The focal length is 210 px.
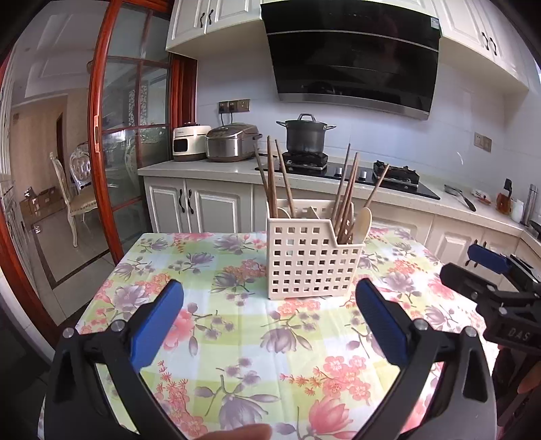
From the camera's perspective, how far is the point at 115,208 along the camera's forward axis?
43.59 inches

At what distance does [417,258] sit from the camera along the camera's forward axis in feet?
1.438

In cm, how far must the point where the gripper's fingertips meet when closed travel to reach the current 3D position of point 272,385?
17.0

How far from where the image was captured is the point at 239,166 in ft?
3.159

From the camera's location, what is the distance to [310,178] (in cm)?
76.1

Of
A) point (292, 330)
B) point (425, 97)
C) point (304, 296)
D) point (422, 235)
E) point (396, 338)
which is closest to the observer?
point (396, 338)

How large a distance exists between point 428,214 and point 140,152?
1.686 m

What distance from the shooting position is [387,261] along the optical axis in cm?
43.3

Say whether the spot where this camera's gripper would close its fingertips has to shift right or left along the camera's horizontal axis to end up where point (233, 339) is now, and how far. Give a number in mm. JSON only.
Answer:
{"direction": "left", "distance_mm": 50}

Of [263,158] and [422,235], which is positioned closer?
[422,235]

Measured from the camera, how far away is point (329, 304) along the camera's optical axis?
320 millimetres

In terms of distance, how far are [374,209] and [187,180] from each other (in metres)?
0.856

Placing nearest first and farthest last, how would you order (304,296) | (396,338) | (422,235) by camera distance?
1. (396,338)
2. (304,296)
3. (422,235)

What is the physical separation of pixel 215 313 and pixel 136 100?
1.469 meters

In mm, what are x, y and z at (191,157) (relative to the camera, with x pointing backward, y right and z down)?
(-1174, -477, -398)

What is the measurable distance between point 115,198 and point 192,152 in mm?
613

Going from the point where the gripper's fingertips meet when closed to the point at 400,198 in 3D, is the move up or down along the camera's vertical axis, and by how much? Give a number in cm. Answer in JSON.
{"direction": "up", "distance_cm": 11.9}

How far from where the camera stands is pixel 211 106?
4.485 feet

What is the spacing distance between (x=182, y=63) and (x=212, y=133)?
2.835 ft

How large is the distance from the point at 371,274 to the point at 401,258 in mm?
128

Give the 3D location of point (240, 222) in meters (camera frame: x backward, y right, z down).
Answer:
(-0.950, -0.130, -0.004)

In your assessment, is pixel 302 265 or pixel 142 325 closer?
pixel 142 325

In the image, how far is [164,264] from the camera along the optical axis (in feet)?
1.317

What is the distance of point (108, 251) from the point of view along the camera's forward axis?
1.637 m

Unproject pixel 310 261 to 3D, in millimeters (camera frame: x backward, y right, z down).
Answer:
(-302, 60, 57)

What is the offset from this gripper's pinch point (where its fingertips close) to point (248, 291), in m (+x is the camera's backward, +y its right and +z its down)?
(-0.220, -0.037, 0.084)

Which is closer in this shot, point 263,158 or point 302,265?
point 302,265
